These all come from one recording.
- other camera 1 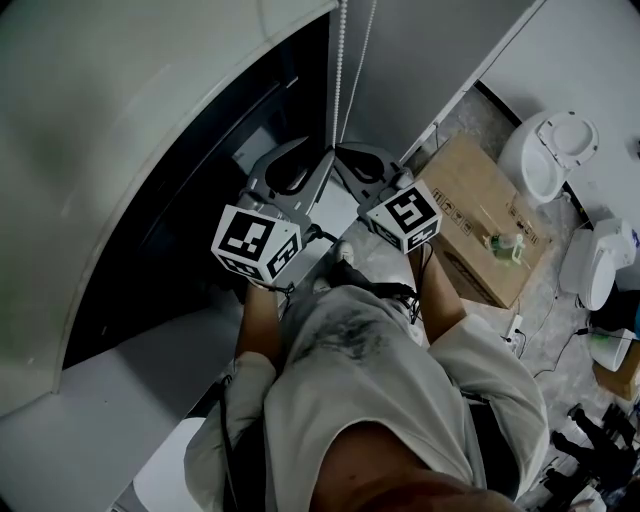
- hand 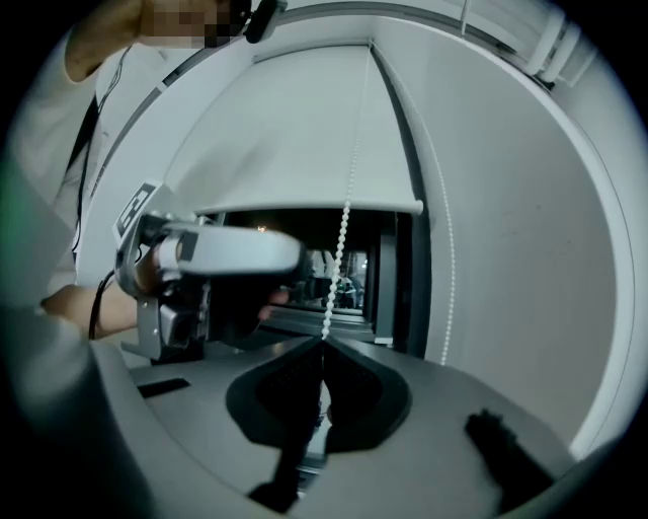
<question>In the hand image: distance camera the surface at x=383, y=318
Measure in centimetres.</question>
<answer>25.4cm.</answer>
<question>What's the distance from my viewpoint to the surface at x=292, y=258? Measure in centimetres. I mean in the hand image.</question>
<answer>9.2cm.</answer>
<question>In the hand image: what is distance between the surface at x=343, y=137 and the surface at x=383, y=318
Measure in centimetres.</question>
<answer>36.6cm.</answer>
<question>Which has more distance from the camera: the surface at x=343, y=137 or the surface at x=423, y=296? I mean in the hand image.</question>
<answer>The surface at x=343, y=137.</answer>
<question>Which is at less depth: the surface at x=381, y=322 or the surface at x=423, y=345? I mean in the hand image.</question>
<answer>The surface at x=423, y=345.</answer>
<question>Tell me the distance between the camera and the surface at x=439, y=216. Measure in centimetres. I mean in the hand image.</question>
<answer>20.2cm.</answer>
